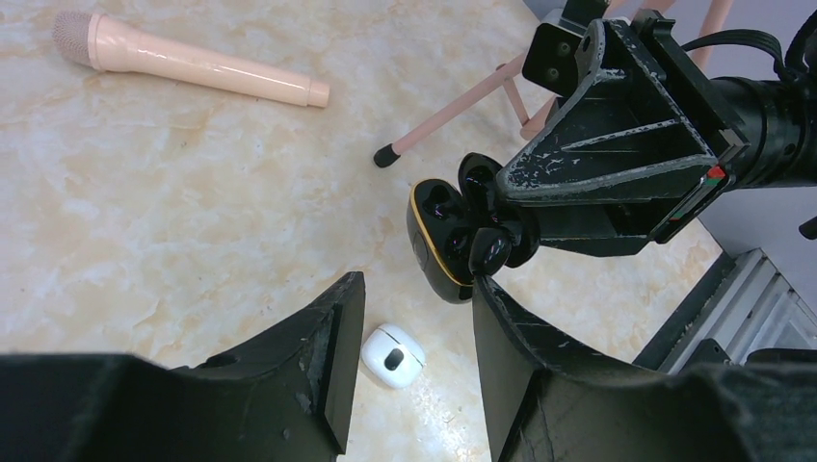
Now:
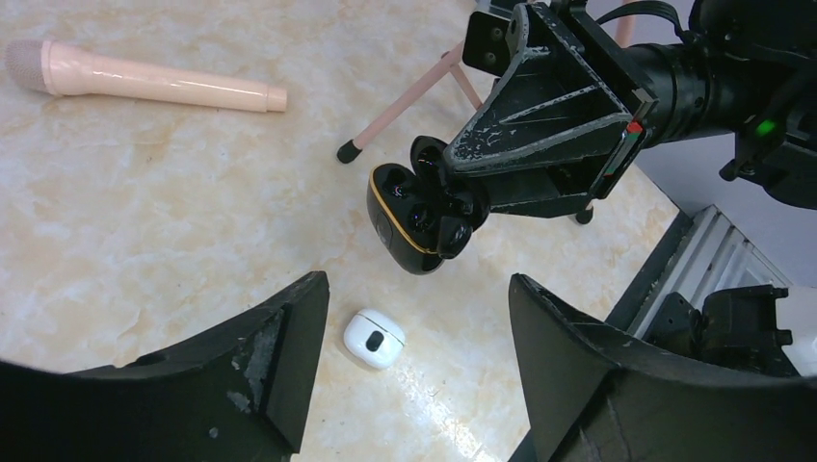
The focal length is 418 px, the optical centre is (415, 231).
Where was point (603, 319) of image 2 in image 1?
[631, 358]
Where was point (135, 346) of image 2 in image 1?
[150, 338]
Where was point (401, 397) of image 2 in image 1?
[414, 421]
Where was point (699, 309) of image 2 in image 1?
[738, 360]
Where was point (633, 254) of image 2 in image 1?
[669, 293]
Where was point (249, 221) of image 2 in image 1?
[277, 219]
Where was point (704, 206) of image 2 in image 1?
[749, 248]
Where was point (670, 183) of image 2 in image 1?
[714, 220]
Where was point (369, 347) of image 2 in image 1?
[387, 365]
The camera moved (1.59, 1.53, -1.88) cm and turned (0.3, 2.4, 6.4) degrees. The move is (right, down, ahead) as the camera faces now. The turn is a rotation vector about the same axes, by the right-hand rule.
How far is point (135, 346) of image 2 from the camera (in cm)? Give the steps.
Same point in image 1: (150, 338)
Lens distortion: small
Without the rotation = (150, 338) rotated by (-0.3, -2.4, -6.4) degrees = (139, 374)
Disparity in y = 374 − 346 = 28 px
Pixels from centre = 374 − 231 = 143 px
Depth = (focal length × move down − pixels from centre × move ahead) / disparity = (418 × 1.53 − 143 × (-1.88)) / 28 = (639.54 − (-268.84)) / 28 = 908.38 / 28 = 32.4 cm
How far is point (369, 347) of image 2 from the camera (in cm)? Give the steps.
Same point in image 1: (387, 365)
Lens distortion: small
Without the rotation = (387, 365) rotated by (-0.3, -2.4, -6.4) degrees = (385, 371)
Disparity in y = 371 − 347 = 24 px
Pixels from centre = 371 − 231 = 140 px
Depth = (focal length × move down − pixels from centre × move ahead) / disparity = (418 × 1.53 − 140 × (-1.88)) / 24 = (639.54 − (-263.2)) / 24 = 902.74 / 24 = 37.6 cm
